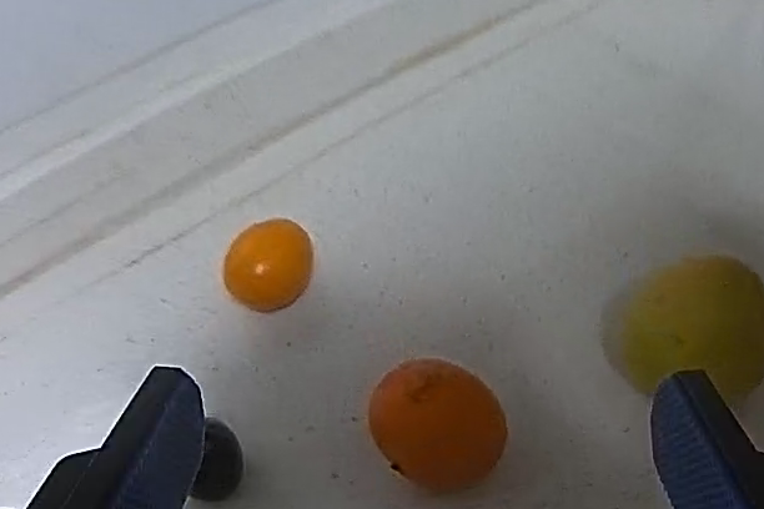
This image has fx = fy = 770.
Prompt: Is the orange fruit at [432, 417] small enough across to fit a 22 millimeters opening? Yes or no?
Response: No

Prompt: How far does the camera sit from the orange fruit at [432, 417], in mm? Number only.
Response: 202

